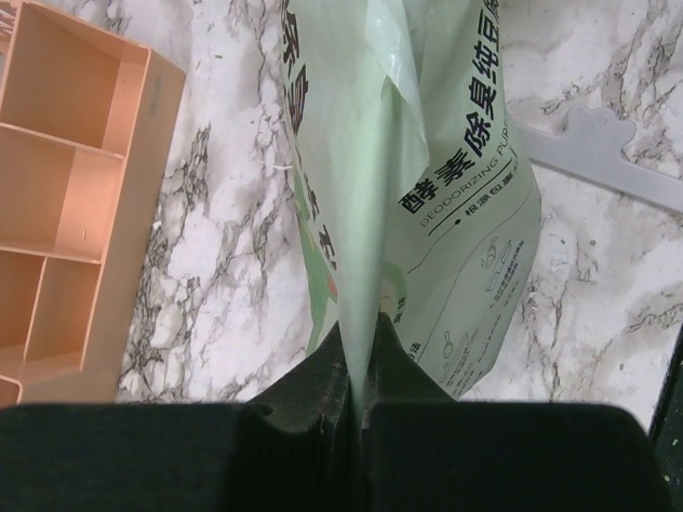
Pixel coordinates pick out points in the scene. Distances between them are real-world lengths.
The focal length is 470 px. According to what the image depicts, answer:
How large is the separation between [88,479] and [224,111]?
38.4cm

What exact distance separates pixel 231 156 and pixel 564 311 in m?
0.278

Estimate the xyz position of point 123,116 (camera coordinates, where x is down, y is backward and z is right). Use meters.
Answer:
(-0.116, -0.408, -0.179)

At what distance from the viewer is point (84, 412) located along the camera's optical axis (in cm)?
3.6

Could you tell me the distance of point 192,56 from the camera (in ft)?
1.294

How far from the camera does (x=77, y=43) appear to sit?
36.9cm

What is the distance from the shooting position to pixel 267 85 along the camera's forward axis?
1.233 ft

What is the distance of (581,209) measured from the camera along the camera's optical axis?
30.9 cm

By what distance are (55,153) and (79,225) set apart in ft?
0.182

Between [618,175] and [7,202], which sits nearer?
[618,175]

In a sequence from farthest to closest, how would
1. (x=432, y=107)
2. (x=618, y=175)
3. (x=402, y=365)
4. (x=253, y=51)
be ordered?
(x=253, y=51) > (x=618, y=175) > (x=432, y=107) > (x=402, y=365)

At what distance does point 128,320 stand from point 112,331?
0.016 metres

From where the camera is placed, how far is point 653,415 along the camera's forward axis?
29.3cm

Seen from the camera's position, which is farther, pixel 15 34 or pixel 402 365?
pixel 15 34

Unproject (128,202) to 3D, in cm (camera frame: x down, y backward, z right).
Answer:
(-4.0, -36.9, -15.9)

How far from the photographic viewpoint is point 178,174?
0.395m

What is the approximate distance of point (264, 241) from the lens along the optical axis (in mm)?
373

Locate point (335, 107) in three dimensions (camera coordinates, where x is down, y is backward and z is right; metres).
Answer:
(-0.033, -0.105, -0.001)

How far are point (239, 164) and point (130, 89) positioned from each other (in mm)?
118

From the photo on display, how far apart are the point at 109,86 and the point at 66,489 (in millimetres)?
440

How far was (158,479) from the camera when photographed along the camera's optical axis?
32 millimetres

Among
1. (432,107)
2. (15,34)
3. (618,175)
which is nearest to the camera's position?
(432,107)

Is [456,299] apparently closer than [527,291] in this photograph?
Yes
